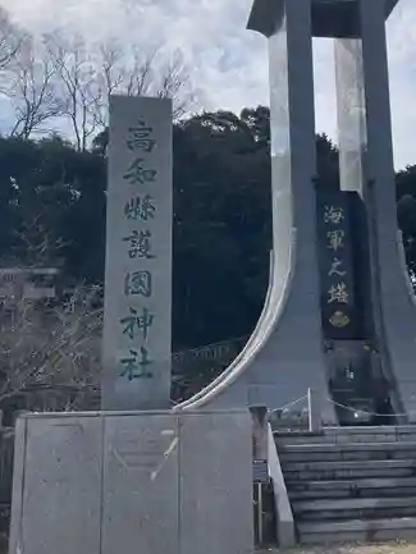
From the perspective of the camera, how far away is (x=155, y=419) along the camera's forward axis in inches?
198

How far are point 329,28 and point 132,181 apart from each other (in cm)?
1277

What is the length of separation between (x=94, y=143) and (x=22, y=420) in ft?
67.7

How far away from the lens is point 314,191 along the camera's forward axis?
15.5 meters

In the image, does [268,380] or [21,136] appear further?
[21,136]

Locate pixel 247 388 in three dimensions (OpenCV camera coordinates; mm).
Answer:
(731, 2032, 13938)

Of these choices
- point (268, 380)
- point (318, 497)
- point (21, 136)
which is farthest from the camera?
point (21, 136)

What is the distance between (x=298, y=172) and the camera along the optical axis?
15521mm

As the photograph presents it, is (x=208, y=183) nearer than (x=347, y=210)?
No

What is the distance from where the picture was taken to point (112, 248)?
5603 mm

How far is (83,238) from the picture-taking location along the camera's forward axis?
22.5 meters

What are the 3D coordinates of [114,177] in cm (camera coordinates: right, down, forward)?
(-71, -76, 572)

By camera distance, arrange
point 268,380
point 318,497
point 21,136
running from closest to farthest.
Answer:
point 318,497, point 268,380, point 21,136

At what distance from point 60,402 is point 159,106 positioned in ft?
27.9

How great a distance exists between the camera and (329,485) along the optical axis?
9300 mm

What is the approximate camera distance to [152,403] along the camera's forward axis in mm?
5448

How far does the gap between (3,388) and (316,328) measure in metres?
5.97

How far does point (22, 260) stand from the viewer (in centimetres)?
2115

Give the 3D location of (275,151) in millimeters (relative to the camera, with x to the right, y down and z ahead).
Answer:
(1486, -2751, 16386)

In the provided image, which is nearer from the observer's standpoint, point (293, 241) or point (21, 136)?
point (293, 241)

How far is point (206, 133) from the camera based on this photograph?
2531cm

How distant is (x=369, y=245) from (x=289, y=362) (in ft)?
10.1

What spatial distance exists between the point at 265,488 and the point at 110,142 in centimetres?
477
